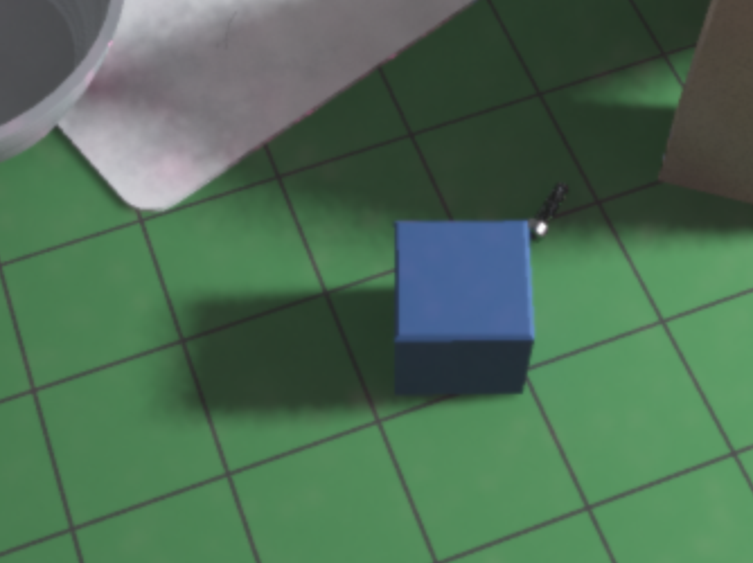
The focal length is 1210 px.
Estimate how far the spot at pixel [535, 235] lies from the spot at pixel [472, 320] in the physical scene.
Around 6.5 cm.

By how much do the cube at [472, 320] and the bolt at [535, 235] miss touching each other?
Around 1.6 cm.

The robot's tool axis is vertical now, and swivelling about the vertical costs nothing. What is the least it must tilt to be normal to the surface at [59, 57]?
Around 0 degrees.

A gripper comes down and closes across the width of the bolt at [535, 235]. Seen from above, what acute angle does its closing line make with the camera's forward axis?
Around 58 degrees.

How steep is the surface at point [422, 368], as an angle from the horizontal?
Around 90 degrees.

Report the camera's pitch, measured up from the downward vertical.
Around 30 degrees.

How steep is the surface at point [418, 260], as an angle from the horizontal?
Around 0 degrees.

